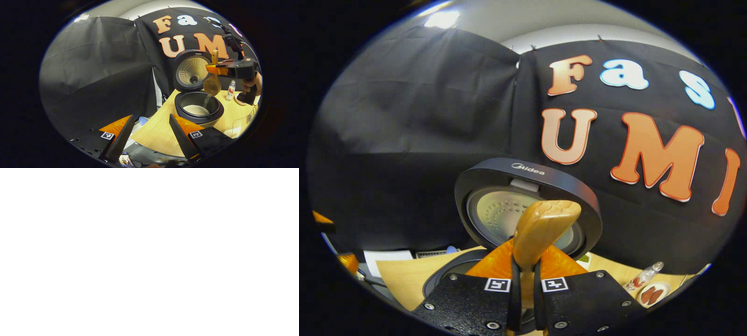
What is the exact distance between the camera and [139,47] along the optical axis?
85.0 cm

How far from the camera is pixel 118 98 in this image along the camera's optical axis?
642mm

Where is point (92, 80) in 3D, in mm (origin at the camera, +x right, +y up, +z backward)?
(-410, 36, -418)

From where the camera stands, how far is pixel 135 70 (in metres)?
0.773

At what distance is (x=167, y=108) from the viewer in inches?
19.87

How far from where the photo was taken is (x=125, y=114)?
743mm

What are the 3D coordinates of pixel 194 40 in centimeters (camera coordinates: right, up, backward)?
(46.6, 51.8, -52.3)

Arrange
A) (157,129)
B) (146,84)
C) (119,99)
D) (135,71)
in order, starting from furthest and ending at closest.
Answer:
(146,84), (135,71), (119,99), (157,129)

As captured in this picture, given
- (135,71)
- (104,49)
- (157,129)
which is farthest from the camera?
(135,71)

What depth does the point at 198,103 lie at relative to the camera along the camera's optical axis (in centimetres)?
36.6

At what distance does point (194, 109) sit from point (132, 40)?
1008mm

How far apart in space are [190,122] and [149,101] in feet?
3.689

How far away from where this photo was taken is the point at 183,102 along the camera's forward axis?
14.17 inches

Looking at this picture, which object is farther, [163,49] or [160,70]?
[160,70]

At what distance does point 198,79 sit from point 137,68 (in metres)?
0.634

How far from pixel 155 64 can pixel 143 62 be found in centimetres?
19.0

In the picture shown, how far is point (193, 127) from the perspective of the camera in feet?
0.251

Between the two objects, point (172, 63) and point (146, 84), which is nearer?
point (172, 63)

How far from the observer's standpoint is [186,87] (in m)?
0.374

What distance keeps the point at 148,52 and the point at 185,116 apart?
98.6 centimetres

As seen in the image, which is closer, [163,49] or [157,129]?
[157,129]

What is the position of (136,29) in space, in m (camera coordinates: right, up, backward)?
(-0.194, 0.963, -0.817)

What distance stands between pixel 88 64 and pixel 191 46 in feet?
3.105
